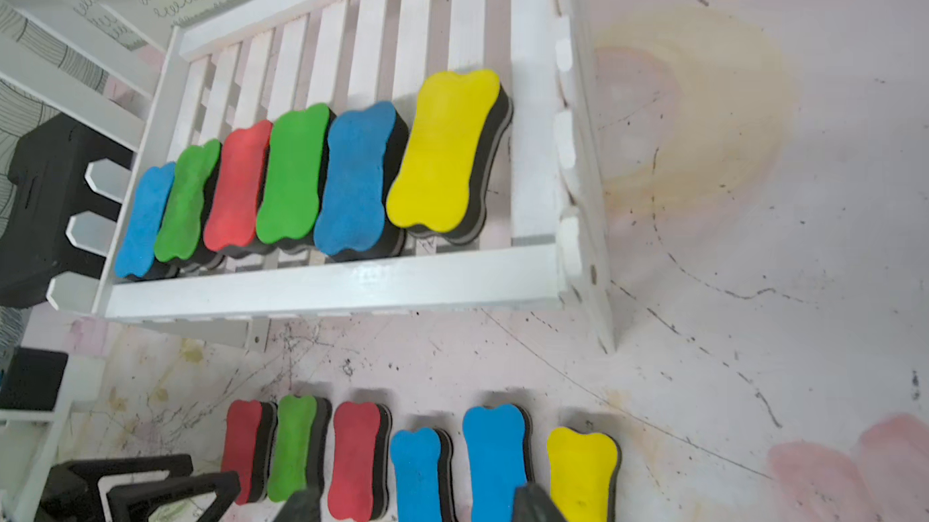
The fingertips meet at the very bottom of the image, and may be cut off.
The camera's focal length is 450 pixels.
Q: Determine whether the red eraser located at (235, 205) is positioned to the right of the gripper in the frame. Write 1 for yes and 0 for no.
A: 0
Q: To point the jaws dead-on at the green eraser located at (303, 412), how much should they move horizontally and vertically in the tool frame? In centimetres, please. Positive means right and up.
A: [-8.3, -16.4]
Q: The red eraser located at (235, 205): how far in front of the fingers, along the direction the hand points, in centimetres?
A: 16.2
